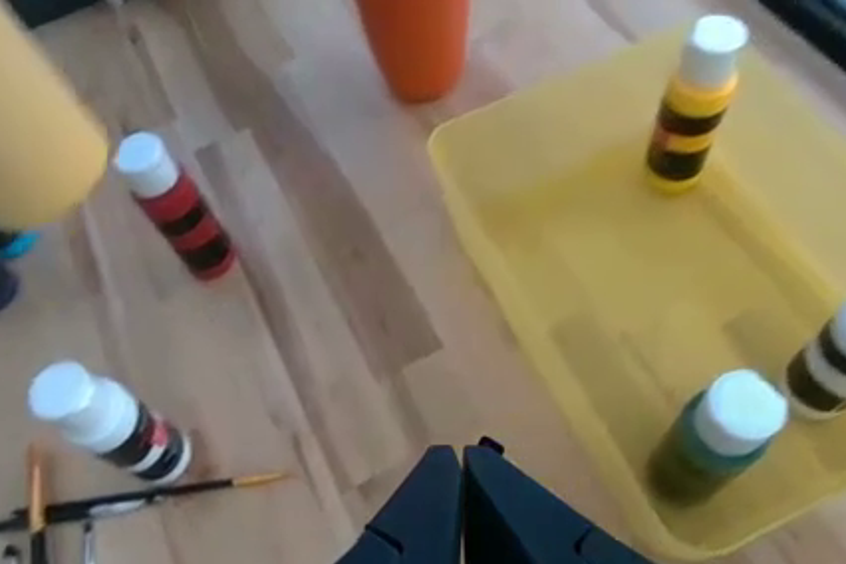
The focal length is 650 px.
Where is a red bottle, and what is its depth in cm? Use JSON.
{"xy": [165, 191], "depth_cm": 34.4}
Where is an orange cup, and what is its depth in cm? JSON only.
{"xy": [418, 28], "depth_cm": 39.2}
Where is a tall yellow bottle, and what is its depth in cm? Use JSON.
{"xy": [700, 88], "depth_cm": 32.6}
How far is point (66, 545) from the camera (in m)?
0.348
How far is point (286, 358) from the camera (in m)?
0.381
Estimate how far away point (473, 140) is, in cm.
37.0
